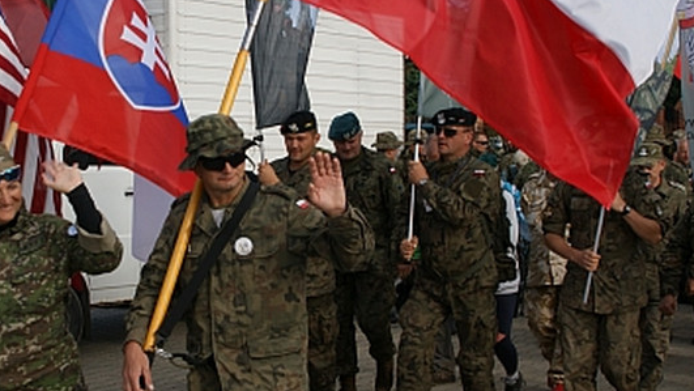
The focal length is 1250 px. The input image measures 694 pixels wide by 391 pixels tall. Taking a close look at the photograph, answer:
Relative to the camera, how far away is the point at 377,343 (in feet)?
30.1

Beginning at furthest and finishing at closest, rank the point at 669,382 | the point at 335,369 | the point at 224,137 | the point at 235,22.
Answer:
the point at 235,22 > the point at 669,382 > the point at 335,369 > the point at 224,137

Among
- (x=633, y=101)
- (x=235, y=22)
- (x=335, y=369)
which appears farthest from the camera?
(x=235, y=22)

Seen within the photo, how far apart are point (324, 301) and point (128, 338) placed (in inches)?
141

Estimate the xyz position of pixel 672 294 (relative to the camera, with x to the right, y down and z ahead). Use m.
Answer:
(2.26, 0.69, 8.90)

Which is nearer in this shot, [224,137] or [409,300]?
[224,137]

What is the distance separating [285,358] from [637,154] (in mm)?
3492

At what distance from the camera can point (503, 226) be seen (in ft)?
26.7

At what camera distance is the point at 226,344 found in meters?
4.86

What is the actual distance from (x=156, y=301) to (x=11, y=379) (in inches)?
25.3

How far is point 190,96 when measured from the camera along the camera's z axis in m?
12.5

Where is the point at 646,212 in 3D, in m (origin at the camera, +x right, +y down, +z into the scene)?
(1.77, 0.10, 7.54)

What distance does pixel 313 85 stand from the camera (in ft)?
48.0

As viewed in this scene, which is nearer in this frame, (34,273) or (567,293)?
(34,273)

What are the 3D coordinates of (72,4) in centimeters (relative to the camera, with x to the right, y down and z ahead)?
(-123, -85, 550)

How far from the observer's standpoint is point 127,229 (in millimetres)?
11284

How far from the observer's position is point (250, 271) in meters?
4.90

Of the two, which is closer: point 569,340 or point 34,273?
point 34,273

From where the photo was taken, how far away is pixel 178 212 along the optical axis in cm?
519

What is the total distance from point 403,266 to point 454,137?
1.04 m

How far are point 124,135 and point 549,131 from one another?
186 centimetres

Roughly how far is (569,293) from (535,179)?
135 inches

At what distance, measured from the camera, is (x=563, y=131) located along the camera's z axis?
18.1 ft
